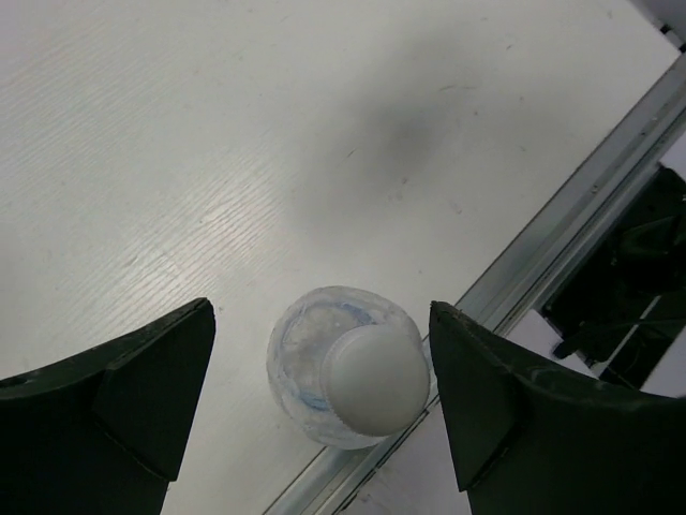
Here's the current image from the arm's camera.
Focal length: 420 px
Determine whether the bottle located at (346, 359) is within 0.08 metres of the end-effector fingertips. Yes
